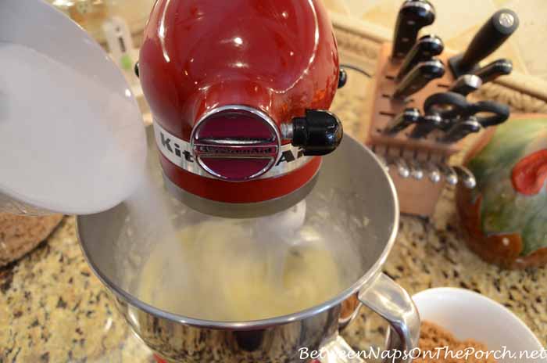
> i need the depth for the spot at [330, 204]
No need to be exact.
Measured from the camera, the spot at [330, 204] is 815 mm away.
> Please give distance of the black knife handle at [490, 37] from the wooden knife block at [400, 141]. No need to be exact.
In the real scene, the black knife handle at [490, 37] and the wooden knife block at [400, 141] are separated by 166 mm, point to point.
> Let me know the depth of the black knife handle at [490, 37]. No need to be exact.
The distance from the camera to the black knife handle at [490, 37] comes out to 749 mm.
> the depth at the wooden knife block at [400, 141]? No need to be exact.
Relative to the camera, the wooden knife block at [400, 141] sits at a depth of 818 mm.
> The spot at [422, 237] to the spot at [219, 312], how far? No need to be exact.
A straight line from the spot at [422, 237] to the spot at [219, 312] would be 302 mm long.
> Which is farther away in this picture, the spot at [422, 237] or the spot at [219, 312]?
Checking the spot at [422, 237] against the spot at [219, 312], the farther from the camera turns out to be the spot at [422, 237].
> What's the range from the camera to the spot at [427, 168]? No need to be exact.
The photo places the spot at [427, 168] at a depth of 814 mm.
> Distance from the spot at [427, 168] to the spot at [330, 204]? No need to be exact.
distance from the spot at [330, 204] to the spot at [427, 168] is roughly 132 mm
